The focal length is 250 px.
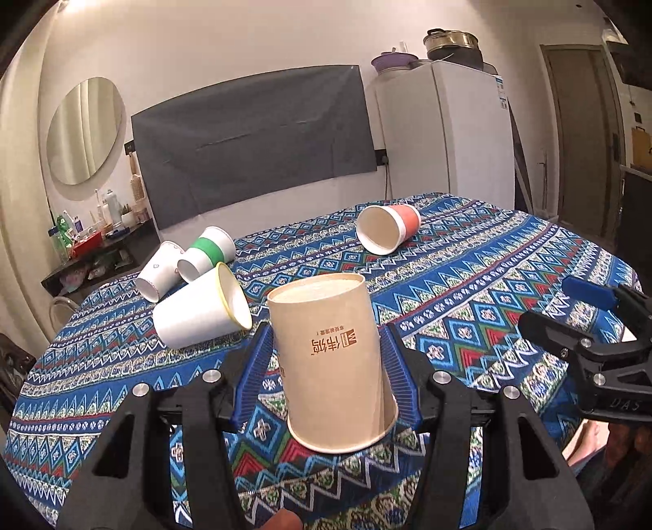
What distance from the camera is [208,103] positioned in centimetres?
88.9

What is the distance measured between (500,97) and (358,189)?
908 mm

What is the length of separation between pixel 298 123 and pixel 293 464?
1.237 m

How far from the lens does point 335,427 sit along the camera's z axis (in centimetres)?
10.6

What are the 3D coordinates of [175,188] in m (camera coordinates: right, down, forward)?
(-0.704, -0.367, 0.992)

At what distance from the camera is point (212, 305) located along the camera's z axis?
205mm

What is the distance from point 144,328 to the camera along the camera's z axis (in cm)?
28.0

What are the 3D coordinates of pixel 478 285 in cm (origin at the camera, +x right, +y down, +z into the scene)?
(17.5, 2.2, 24.9)

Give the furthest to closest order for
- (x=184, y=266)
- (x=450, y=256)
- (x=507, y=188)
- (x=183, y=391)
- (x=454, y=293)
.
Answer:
(x=507, y=188), (x=184, y=266), (x=450, y=256), (x=454, y=293), (x=183, y=391)

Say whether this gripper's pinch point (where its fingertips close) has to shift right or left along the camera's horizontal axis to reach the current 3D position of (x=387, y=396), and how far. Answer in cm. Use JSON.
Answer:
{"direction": "right", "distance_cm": 3.3}

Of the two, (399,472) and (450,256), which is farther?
(450,256)

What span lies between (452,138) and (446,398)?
0.977 metres

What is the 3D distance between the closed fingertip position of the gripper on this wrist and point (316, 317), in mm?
31

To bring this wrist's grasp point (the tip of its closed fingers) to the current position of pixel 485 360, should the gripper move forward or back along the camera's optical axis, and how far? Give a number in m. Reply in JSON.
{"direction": "forward", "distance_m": 0.028}

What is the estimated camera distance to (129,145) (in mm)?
834

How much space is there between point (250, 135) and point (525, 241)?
1.120 m

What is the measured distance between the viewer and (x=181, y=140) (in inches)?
36.03

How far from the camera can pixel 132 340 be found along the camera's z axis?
253 millimetres

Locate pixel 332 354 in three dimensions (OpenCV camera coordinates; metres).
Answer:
(0.003, 0.038, 0.103)

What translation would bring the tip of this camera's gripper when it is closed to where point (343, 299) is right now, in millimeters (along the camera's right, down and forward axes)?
(8, -21, -26)

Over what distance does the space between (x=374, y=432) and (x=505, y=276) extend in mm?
253

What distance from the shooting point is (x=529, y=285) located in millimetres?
220

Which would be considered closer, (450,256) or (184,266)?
(450,256)

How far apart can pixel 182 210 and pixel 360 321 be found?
3.936ft

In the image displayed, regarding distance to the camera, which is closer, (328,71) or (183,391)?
(183,391)

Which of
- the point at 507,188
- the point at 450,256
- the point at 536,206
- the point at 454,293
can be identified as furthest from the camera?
the point at 536,206

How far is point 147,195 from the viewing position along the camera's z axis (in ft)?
3.145
